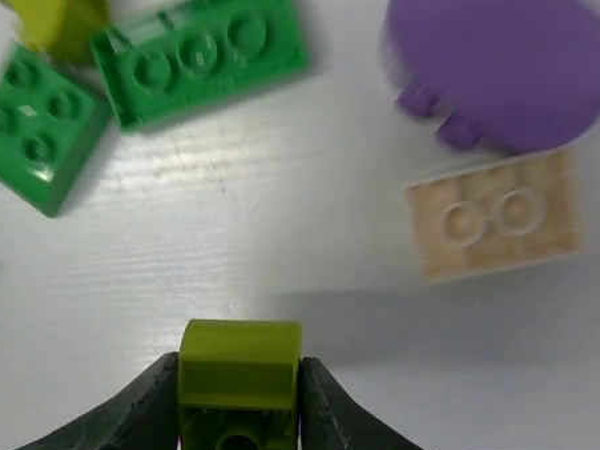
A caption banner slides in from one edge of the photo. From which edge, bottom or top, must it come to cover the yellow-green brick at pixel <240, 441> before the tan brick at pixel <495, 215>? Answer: bottom
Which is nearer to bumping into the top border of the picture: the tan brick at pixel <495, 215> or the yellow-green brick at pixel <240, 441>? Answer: the tan brick
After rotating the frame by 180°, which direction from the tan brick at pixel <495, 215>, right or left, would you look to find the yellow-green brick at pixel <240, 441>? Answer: right
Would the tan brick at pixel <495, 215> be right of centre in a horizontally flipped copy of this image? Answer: no
